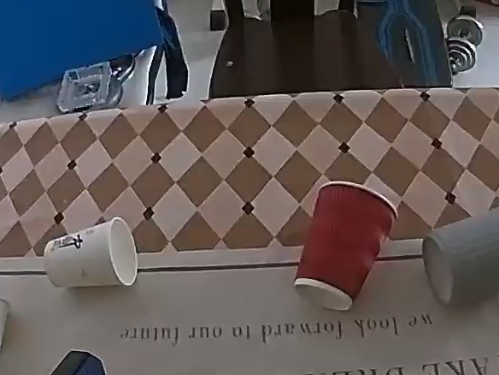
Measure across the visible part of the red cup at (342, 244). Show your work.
Real size ≈ 7.6 cm
Edge pixels: (306, 233), (379, 257)
Apparent size = sqrt((379 - 306)^2 + (257 - 233)^2) = 77 px
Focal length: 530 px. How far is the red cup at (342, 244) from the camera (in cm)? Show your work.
Depth = focal length * real size / apparent size = 530 * 7.6 / 77 = 52.3 cm
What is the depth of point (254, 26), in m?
1.32
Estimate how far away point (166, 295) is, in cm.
54.5
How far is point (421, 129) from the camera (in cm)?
68.1
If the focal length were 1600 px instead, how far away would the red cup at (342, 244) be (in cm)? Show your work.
Depth = focal length * real size / apparent size = 1600 * 7.6 / 77 = 157.9 cm
